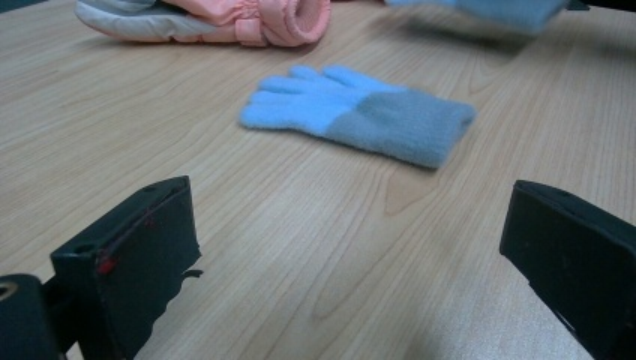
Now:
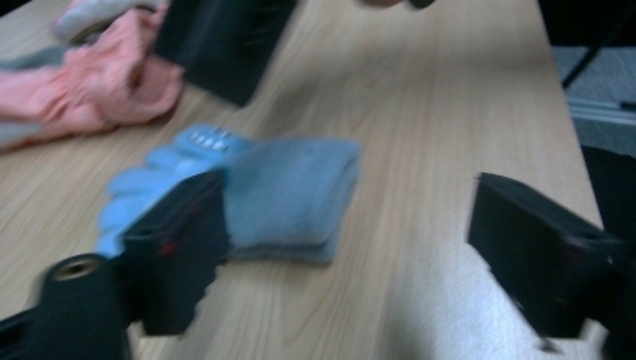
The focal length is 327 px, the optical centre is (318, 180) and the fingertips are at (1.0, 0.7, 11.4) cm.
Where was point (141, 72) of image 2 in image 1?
[302, 6]
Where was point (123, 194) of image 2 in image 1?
[265, 88]
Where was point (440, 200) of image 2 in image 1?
[547, 160]
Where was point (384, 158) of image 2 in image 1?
[498, 118]
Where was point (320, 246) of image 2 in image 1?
[430, 168]
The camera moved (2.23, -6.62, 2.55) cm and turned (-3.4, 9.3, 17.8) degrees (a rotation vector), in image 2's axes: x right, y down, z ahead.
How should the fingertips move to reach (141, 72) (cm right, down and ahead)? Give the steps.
In image 1: (302, 6)
Lens distortion: small
With the camera's turn undone = (302, 6) rotated by (3.4, -9.3, -17.8) degrees = (187, -3)
Shift in y = -3 - 72 = -75 px
Pixels from centre = -3 - 180 = -183 px
Depth = (focal length * move down - pixels from centre * move ahead) / shift = (327 * (-6.62) - (-183) * 2.55) / (-75) = (-2164.74 - (-466.65)) / (-75) = -1698.09 / (-75) = 22.6 cm
Right of the camera = (x - centre x) * depth / focal length = (141 - 318) * 22.6 / 327 = -12.2 cm
Down from the camera = (y - centre y) * depth / focal length = (72 - 180) * 22.6 / 327 = -7.5 cm
Offset = (right, down, depth) - fingertips = (-12.2, -7.5, 22.6) - (1.0, 0.7, 11.4) = (-13.2, -8.2, 11.2) cm
Would the fingertips close on that exact spot? no
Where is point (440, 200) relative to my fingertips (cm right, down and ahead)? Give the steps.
In image 1: (547, 160)
Lens distortion: small
With the camera's turn undone = (547, 160) rotated by (3.4, -9.3, -17.8) degrees = (460, 87)
Shift in y = 87 - 200 = -113 px
Pixels from centre = 87 - 180 = -93 px
Depth = (focal length * move down - pixels from centre * move ahead) / shift = (327 * (-6.62) - (-93) * 2.55) / (-113) = (-2164.74 - (-237.15)) / (-113) = -1927.59 / (-113) = 17.1 cm
Right of the camera = (x - centre x) * depth / focal length = (440 - 318) * 17.1 / 327 = 6.4 cm
Down from the camera = (y - centre y) * depth / focal length = (200 - 180) * 17.1 / 327 = 1.0 cm
Offset = (right, down, depth) - fingertips = (6.4, 1.0, 17.1) - (1.0, 0.7, 11.4) = (5.4, 0.3, 5.7) cm
Would the fingertips close on that exact spot? no
